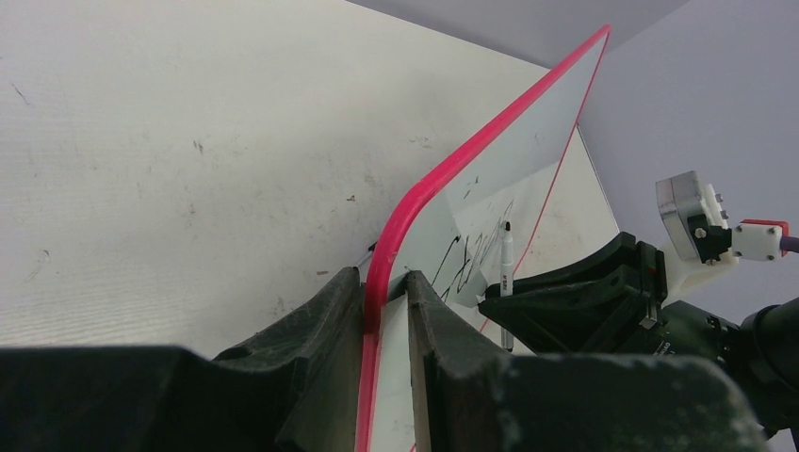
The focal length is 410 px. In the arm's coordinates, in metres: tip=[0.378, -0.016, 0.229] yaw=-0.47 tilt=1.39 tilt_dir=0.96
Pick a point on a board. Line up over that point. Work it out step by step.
Board: at (420, 247)
Going straight down, the gripper lands at: (383, 277)
Error right in the picture ≈ 0.004 m
Error up in the picture ≈ 0.008 m
Picture right, in the arm's axes = (cos(yaw), sin(yaw)) = (cos(-0.47), sin(-0.47)) = (0.892, -0.453)
Picture up, in the arm's axes = (-sin(yaw), cos(yaw)) = (0.453, 0.892)
Move = error right · picture right + error up · picture up = 0.004 · (0.892, -0.453) + 0.008 · (0.453, 0.892) = (0.007, 0.005) m
New position = tip + move = (0.378, -0.016) + (0.007, 0.005) = (0.385, -0.011) m
Length of the move = √(0.007² + 0.005²) = 0.009 m
Lined up already (within 0.02 m)? 0.009 < 0.02, so yes
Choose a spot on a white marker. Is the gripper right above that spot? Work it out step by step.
White marker: at (506, 251)
Going straight down, the gripper lands at: (383, 277)
Error right in the picture ≈ 0.161 m
Error up in the picture ≈ 0.075 m
Picture right, in the arm's axes = (cos(yaw), sin(yaw)) = (cos(-0.47), sin(-0.47)) = (0.892, -0.453)
Picture up, in the arm's axes = (-sin(yaw), cos(yaw)) = (0.453, 0.892)
Move = error right · picture right + error up · picture up = 0.161 · (0.892, -0.453) + 0.075 · (0.453, 0.892) = (0.178, -0.006) m
New position = tip + move = (0.378, -0.016) + (0.178, -0.006) = (0.556, -0.022) m
Length of the move = √(0.178² + (-0.006)²) = 0.178 m
Lined up (within 0.02 m)? 0.178 ≥ 0.02, so no
